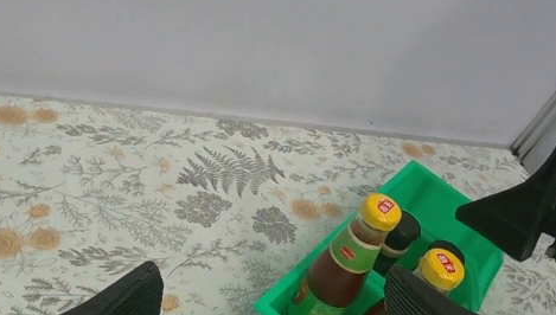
The point at column 237, row 173 is at a depth of 27.0 inches.
In camera coordinates, the point at column 385, row 19 has a depth of 29.9 inches.
Looking through the camera, the point at column 247, row 25 is about 27.8 inches away.
